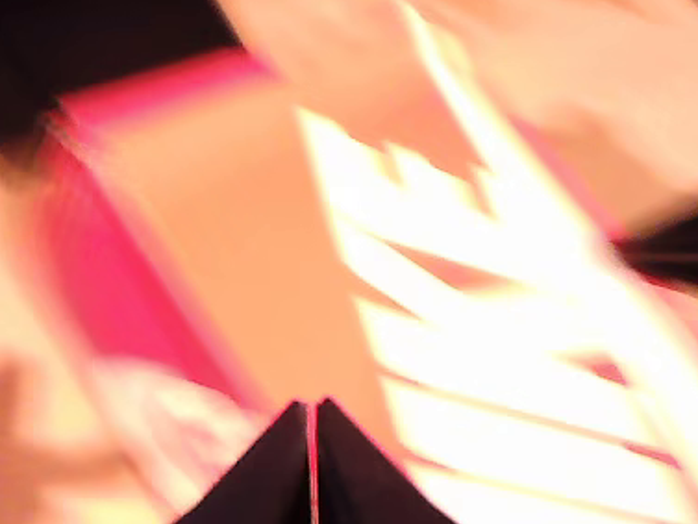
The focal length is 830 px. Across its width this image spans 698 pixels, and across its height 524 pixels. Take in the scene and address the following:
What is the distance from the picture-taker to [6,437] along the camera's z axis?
36.3cm

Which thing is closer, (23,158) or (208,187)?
(208,187)

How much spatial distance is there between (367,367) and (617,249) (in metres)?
0.15

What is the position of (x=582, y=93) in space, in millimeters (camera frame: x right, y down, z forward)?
(171, -125, 631)

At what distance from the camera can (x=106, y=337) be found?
374 millimetres

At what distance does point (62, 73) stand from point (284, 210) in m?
0.20

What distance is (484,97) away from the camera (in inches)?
16.49

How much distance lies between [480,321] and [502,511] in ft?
0.25

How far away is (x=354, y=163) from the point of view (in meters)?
0.36

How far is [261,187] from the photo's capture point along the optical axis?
0.33m

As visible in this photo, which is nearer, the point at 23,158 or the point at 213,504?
the point at 213,504

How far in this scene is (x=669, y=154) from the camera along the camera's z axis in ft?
2.09

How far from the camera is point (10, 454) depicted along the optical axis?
14.17 inches

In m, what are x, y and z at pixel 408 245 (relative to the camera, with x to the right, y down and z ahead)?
(0.025, -0.007, 0.353)

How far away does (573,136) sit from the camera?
0.60 m

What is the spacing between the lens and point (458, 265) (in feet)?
1.18

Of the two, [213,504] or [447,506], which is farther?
[447,506]

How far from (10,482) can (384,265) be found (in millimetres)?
186

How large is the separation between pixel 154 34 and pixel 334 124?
184mm

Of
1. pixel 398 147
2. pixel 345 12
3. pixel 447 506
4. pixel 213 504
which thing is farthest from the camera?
pixel 345 12

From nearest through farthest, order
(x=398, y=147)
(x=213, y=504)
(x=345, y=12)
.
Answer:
1. (x=213, y=504)
2. (x=398, y=147)
3. (x=345, y=12)

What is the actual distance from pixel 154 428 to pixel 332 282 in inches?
4.41

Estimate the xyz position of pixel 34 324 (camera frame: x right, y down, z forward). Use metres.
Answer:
(-0.150, 0.030, 0.391)
